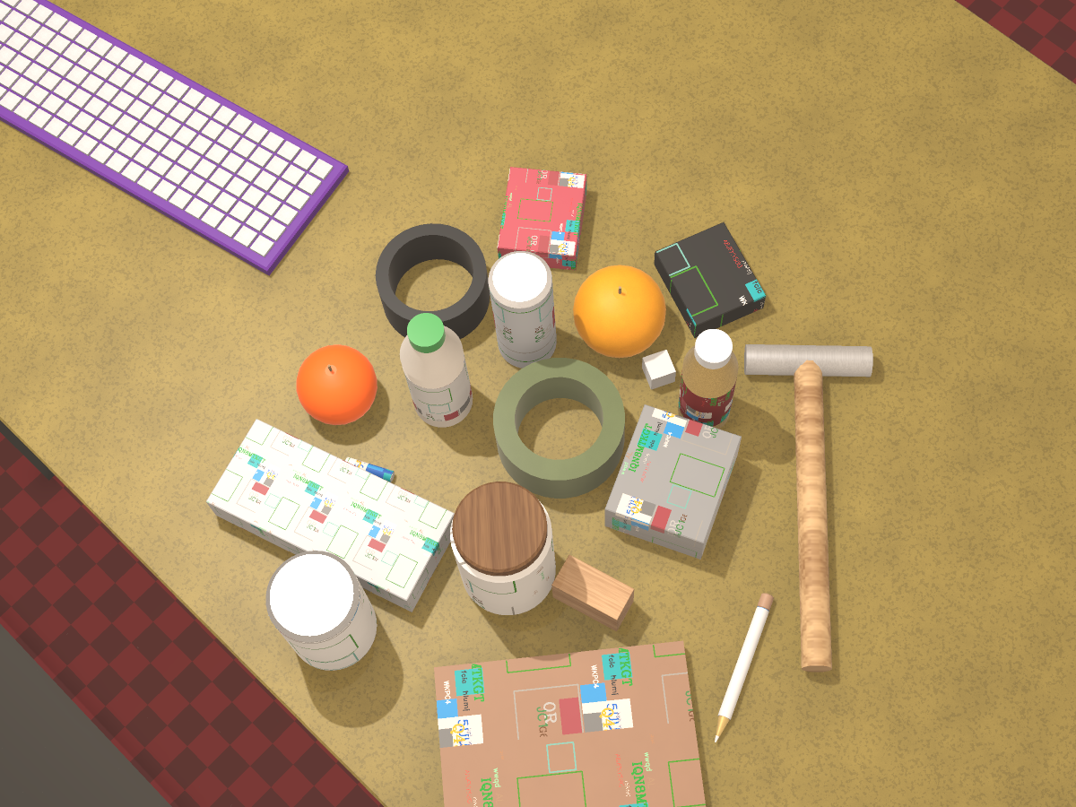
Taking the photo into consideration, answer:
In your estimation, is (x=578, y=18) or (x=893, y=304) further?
(x=578, y=18)

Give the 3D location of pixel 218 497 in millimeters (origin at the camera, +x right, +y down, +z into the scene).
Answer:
(-272, 80, 1337)

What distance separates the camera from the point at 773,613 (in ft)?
4.333

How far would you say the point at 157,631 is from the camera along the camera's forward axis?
2311 millimetres

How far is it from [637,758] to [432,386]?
34.6cm

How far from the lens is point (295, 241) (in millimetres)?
1469

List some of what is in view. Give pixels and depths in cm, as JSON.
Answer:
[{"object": "jar", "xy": [504, 548], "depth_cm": 121.7}, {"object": "keyboard", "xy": [159, 134], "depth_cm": 150.1}]

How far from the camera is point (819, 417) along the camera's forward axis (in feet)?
4.461

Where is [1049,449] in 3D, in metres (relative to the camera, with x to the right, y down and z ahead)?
(0.445, 0.040, 1.365)

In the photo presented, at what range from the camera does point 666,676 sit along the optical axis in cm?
128.7

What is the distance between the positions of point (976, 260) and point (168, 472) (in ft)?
2.474

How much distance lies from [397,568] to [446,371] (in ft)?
0.556

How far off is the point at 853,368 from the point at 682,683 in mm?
318

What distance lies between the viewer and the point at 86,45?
1.543 m

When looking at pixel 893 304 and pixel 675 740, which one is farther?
pixel 893 304

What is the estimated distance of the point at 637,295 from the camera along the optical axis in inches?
53.33

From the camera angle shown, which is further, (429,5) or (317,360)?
(429,5)

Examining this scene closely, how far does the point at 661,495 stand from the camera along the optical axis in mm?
1313
